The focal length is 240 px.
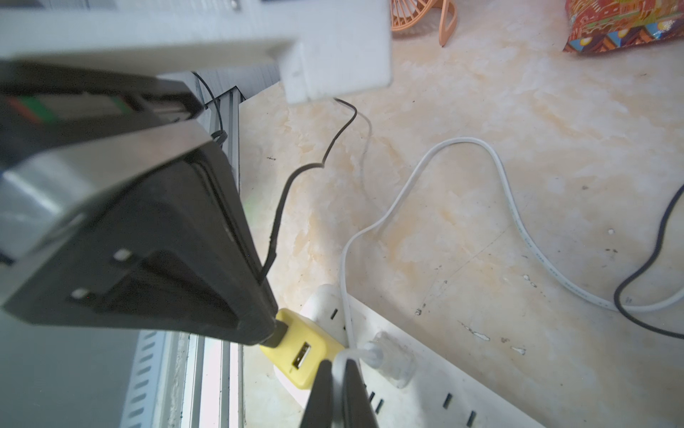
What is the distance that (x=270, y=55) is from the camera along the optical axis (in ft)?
0.20

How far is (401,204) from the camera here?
0.22 meters

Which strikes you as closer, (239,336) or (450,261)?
(239,336)

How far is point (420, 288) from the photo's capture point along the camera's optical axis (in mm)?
184

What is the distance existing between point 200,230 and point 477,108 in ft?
0.91

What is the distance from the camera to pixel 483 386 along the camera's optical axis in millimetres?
142

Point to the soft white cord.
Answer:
[460, 141]

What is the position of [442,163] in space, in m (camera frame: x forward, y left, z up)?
(0.229, -0.100, 0.054)

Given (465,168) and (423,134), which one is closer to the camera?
(465,168)

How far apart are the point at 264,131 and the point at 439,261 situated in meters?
0.29

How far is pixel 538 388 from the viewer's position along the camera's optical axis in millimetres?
138

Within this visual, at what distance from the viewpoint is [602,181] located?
6.92 inches

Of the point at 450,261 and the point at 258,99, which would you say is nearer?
the point at 450,261

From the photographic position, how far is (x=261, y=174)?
312 mm

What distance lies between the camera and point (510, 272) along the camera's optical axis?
169 mm

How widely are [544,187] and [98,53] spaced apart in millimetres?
253

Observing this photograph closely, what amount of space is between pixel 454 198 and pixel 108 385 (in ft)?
1.24

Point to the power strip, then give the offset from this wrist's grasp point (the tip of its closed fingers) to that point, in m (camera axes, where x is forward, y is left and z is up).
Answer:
(437,370), offset (0.052, -0.060, -0.033)

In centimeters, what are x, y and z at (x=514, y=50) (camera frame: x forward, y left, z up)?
(26.3, -19.4, 17.8)
